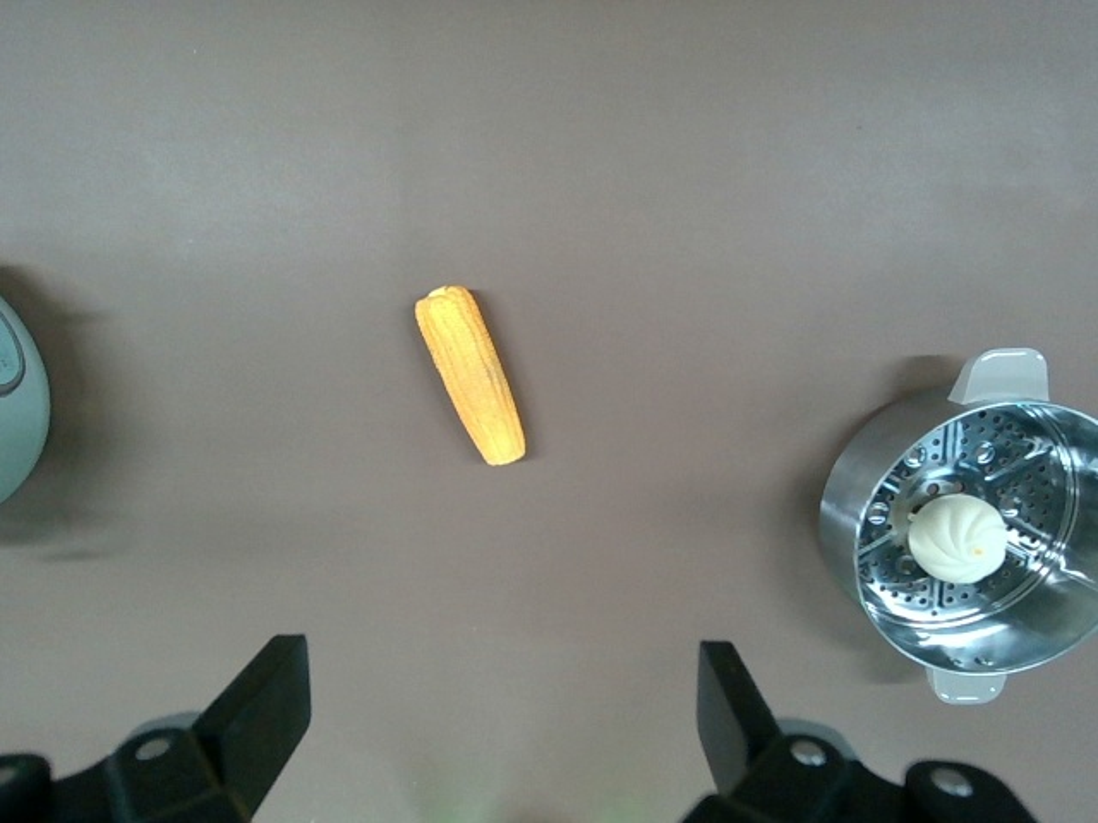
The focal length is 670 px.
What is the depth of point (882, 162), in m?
0.54
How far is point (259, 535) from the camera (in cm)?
61.4
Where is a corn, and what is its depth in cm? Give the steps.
Location: (448, 316)
Opposite edges: (436, 289), (512, 462)
Span in the image = √((512 - 436)² + (462 - 289)²) = 189 px
Actual span ≈ 15.5 cm
Distance from the camera = focal length · actual span / span in the image = 670 · 15.5 / 189 = 54.9 cm
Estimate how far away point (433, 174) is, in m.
0.54
